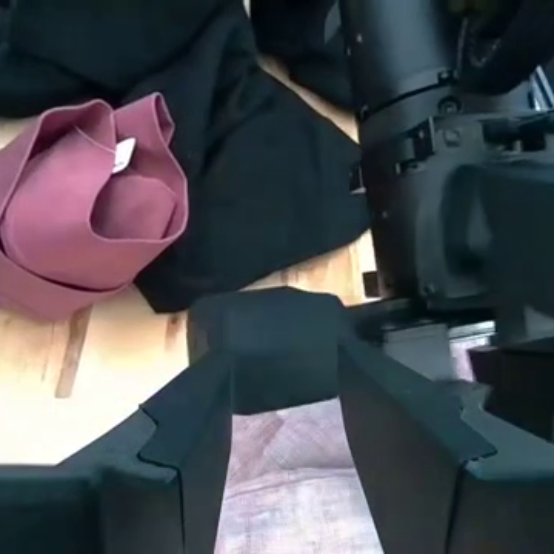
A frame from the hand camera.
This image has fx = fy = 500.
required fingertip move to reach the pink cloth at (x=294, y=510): 17mm right / 144mm down / 106mm forward
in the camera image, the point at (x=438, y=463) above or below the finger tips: below
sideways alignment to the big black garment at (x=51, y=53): 152mm left
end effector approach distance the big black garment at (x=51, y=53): 304mm
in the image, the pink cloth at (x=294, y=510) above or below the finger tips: below
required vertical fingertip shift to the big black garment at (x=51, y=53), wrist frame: 90mm up
